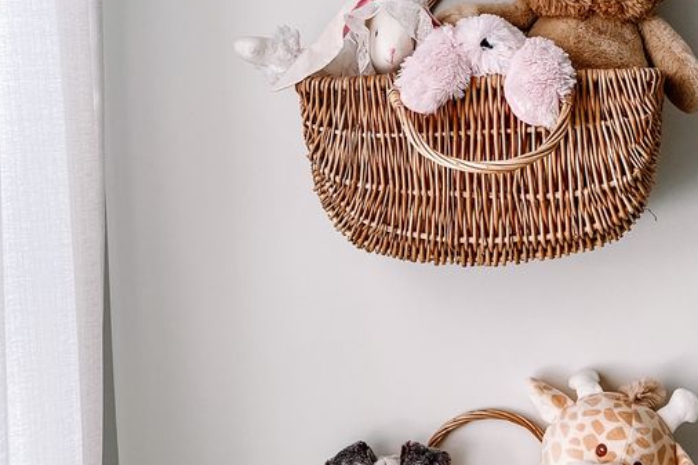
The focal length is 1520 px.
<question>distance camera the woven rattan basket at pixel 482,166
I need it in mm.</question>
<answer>roughly 1567mm</answer>
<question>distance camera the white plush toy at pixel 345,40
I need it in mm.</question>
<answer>roughly 1624mm</answer>
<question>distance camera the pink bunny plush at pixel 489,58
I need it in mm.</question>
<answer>roughly 1576mm</answer>
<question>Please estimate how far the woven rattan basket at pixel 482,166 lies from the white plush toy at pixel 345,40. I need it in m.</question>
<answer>roughly 0.206m</answer>
